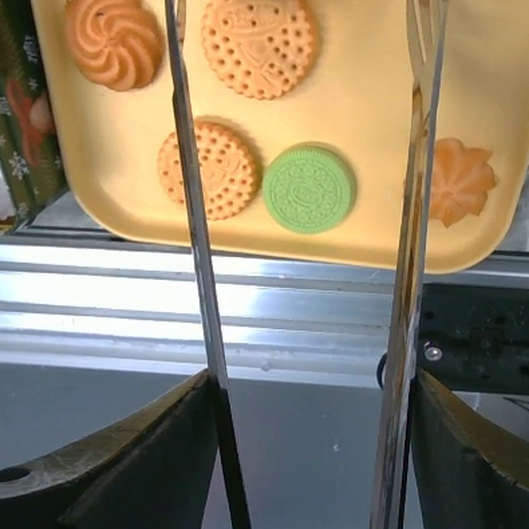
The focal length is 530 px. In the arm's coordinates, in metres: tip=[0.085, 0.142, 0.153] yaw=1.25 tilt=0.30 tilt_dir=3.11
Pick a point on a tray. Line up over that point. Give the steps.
Tray: at (351, 106)
Where the gripper would land: (349, 205)
Offset right in the picture ~ 0.000 m
Offset up in the picture ~ 0.045 m
Picture right, in the arm's axes = (cos(yaw), sin(yaw)) = (cos(1.25), sin(1.25)) = (0.315, 0.949)
Picture up, in the arm's axes = (-sin(yaw), cos(yaw)) = (-0.949, 0.315)
Move = offset right * picture right + offset up * picture up = 0.000 * (0.315, 0.949) + 0.045 * (-0.949, 0.315) = (-0.043, 0.014) m
New position = tip + move = (0.085, 0.142) + (-0.043, 0.014) = (0.042, 0.156) m
Distance to move = sqrt((-0.043)**2 + 0.014**2) = 0.045 m
Lined up to begin with (within 0.02 m)? 0.045 >= 0.02, so no
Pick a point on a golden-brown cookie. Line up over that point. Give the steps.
Golden-brown cookie: at (464, 177)
Where the gripper would land: (349, 205)
Offset right in the picture ~ 0.054 m
Offset up in the picture ~ 0.015 m
Picture right, in the arm's axes = (cos(yaw), sin(yaw)) = (cos(1.25), sin(1.25)) = (0.315, 0.949)
Picture up, in the arm's axes = (-sin(yaw), cos(yaw)) = (-0.949, 0.315)
Move = offset right * picture right + offset up * picture up = 0.054 * (0.315, 0.949) + 0.015 * (-0.949, 0.315) = (0.003, 0.056) m
New position = tip + move = (0.085, 0.142) + (0.003, 0.056) = (0.088, 0.198) m
Distance to move = sqrt(0.003**2 + 0.056**2) = 0.056 m
Lined up to begin with (within 0.02 m)? 0.056 >= 0.02, so no
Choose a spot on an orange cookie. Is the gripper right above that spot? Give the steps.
Orange cookie: at (261, 43)
Where the gripper would land: (349, 205)
Offset right in the picture ~ -0.038 m
Offset up in the picture ~ 0.072 m
Picture right, in the arm's axes = (cos(yaw), sin(yaw)) = (cos(1.25), sin(1.25)) = (0.315, 0.949)
Picture up, in the arm's axes = (-sin(yaw), cos(yaw)) = (-0.949, 0.315)
Move = offset right * picture right + offset up * picture up = -0.038 * (0.315, 0.949) + 0.072 * (-0.949, 0.315) = (-0.080, -0.013) m
New position = tip + move = (0.085, 0.142) + (-0.080, -0.013) = (0.005, 0.129) m
Distance to move = sqrt((-0.080)**2 + (-0.013)**2) = 0.081 m
Lined up (within 0.02 m)? 0.081 >= 0.02, so no
